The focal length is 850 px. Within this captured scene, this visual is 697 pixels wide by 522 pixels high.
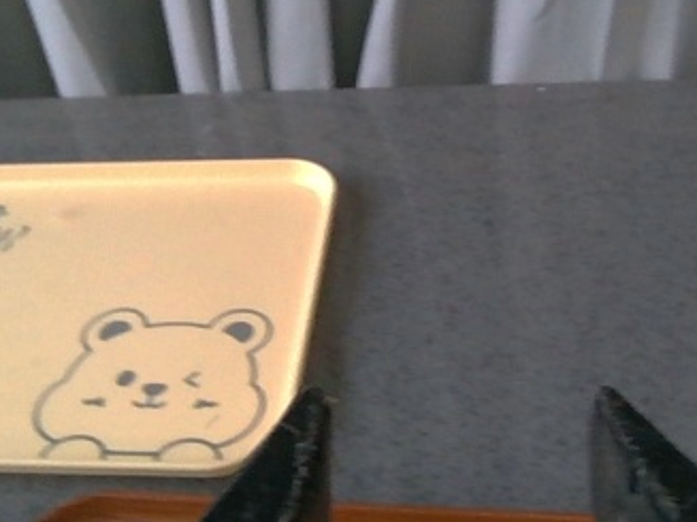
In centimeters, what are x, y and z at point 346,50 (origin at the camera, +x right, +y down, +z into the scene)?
(-0.1, -15.3, 60.7)

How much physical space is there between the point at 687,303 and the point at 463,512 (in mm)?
172

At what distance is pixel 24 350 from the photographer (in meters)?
0.43

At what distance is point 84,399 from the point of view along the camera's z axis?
1.314 feet

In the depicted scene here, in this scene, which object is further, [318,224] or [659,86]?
[659,86]

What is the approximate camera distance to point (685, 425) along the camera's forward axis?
0.36m

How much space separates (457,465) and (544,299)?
0.362 ft

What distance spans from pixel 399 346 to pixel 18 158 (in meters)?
0.32

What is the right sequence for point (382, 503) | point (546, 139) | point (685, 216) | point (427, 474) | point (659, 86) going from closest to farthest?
point (382, 503)
point (427, 474)
point (685, 216)
point (546, 139)
point (659, 86)

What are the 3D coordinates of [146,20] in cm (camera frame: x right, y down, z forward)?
(-14.9, -17.8, 62.3)

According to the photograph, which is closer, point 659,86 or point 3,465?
point 3,465

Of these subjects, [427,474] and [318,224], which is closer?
[427,474]

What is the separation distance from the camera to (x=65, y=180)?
1.794 ft

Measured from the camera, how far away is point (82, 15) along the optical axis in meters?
0.61

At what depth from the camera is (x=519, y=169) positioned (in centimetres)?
51.6

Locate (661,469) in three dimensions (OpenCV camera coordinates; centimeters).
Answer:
(3.0, 2.0, 8.0)

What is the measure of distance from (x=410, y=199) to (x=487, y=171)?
0.05 m

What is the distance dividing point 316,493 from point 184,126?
537 millimetres

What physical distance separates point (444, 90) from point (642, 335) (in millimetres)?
267

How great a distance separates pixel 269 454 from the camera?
0.09 metres

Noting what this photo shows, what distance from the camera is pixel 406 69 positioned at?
608 millimetres

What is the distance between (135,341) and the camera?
0.43 m

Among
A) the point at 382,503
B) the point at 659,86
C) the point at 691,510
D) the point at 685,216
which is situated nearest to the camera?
the point at 691,510
